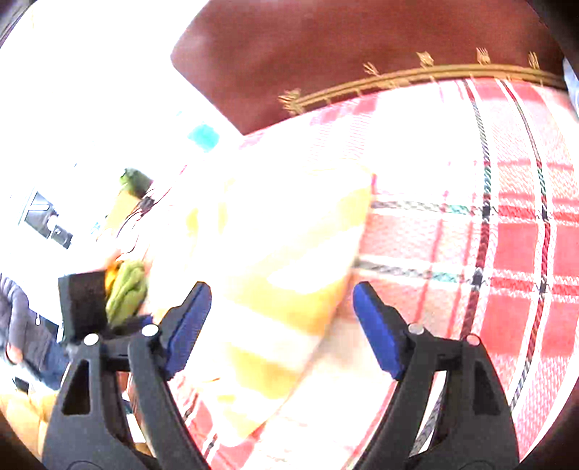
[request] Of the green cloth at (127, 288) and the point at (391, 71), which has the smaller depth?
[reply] The point at (391, 71).
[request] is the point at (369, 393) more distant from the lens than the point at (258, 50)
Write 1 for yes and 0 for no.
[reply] 0
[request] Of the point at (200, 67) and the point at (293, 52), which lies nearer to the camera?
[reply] The point at (293, 52).
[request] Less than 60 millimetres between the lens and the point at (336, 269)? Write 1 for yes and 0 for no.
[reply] 0
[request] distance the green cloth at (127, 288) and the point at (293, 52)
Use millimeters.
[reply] Approximately 484 millimetres.
